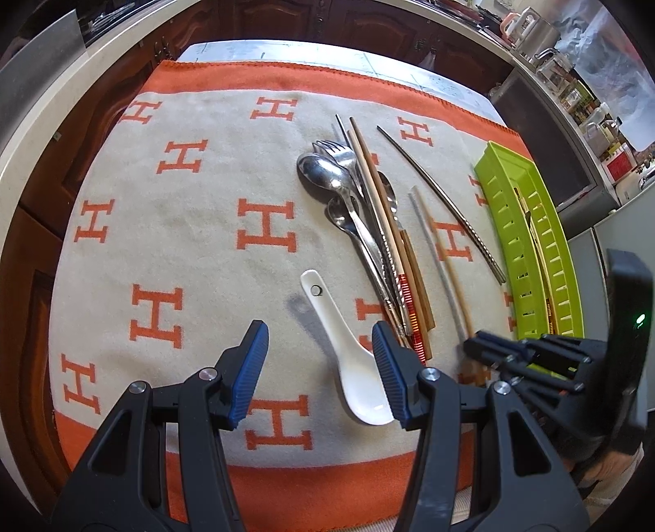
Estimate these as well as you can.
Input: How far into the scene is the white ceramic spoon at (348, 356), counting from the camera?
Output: 15.4cm
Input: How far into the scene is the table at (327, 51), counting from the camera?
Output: 32.4cm
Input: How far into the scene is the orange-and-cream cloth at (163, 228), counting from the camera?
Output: 16.9cm
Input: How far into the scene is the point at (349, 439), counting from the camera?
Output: 14.2cm
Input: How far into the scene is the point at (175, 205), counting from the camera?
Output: 17.8cm
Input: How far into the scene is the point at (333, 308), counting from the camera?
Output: 15.2cm
